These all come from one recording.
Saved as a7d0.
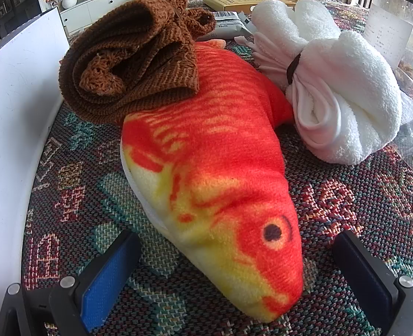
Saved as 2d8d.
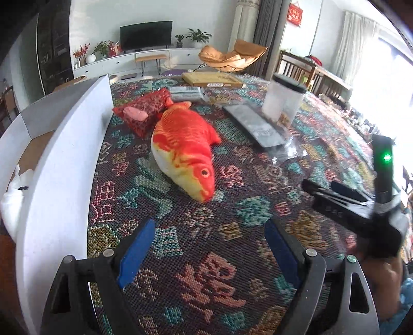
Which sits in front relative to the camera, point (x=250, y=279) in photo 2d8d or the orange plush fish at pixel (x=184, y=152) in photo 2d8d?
Point (x=250, y=279) in photo 2d8d is nearer.

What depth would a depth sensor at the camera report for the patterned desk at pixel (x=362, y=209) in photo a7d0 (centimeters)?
I'd estimate 10.9 centimeters.

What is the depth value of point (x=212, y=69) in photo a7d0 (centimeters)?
The camera is 11.6 centimeters from point (x=212, y=69) in photo a7d0.

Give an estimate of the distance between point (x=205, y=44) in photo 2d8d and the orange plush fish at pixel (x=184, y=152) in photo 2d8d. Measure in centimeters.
About 293.2 centimeters apart.

